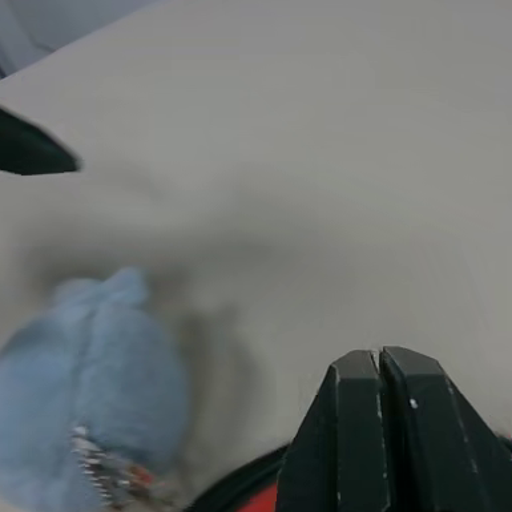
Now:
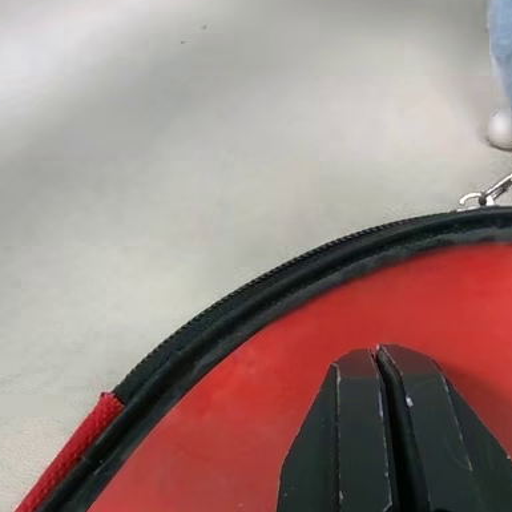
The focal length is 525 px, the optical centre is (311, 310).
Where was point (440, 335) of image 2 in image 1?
hidden
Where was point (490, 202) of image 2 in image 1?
hidden
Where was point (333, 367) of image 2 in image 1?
on the gripper
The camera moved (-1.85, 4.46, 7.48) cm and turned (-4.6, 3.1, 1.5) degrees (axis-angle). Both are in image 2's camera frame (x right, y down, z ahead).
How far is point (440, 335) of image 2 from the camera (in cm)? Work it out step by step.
Same point in image 1: hidden, so can't triangulate
Estimated depth ~ 11.1 cm
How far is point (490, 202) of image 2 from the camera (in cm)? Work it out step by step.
Same point in image 1: hidden, so can't triangulate
Estimated depth ~ 14.6 cm
